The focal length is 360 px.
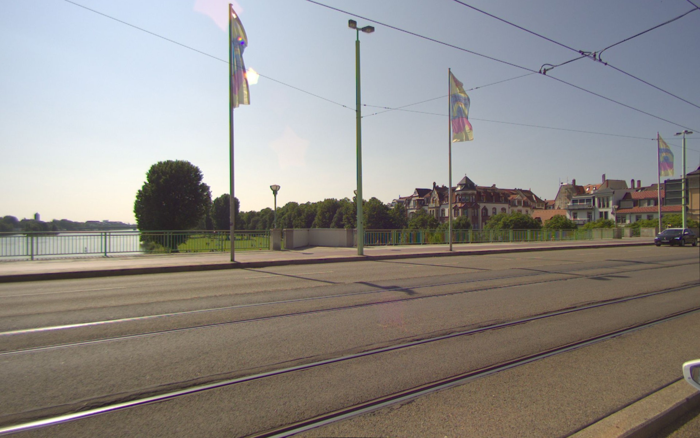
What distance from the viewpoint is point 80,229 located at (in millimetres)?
15572

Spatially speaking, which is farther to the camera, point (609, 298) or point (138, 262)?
point (138, 262)

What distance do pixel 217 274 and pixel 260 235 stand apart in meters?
8.75

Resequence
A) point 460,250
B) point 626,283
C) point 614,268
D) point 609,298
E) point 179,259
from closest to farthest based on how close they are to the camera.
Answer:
point 609,298 < point 626,283 < point 614,268 < point 179,259 < point 460,250

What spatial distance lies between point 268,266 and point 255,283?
4.65 m

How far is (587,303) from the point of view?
6.30 meters

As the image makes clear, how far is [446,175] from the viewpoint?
2025 centimetres

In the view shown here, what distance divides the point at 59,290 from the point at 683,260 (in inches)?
785

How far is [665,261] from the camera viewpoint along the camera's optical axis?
13135 millimetres

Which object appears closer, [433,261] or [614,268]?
[614,268]

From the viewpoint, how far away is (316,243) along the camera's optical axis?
73.1 feet

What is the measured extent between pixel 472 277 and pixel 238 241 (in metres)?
13.5

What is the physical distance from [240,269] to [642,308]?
1087 centimetres

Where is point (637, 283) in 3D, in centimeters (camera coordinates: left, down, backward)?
(-656, 137, -828)

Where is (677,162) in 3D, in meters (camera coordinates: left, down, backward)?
(-33.38, -5.85, -36.89)

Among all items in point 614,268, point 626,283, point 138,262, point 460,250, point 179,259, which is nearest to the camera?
point 626,283

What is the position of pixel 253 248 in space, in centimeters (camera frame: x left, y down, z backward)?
(519, 135, -1872)

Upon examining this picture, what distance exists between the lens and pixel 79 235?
15.6 meters

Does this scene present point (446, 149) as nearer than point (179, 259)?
No

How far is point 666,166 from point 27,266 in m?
46.2

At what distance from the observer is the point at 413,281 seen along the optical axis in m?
8.59

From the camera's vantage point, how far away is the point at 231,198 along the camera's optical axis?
47.2 ft

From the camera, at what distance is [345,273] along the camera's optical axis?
35.2ft
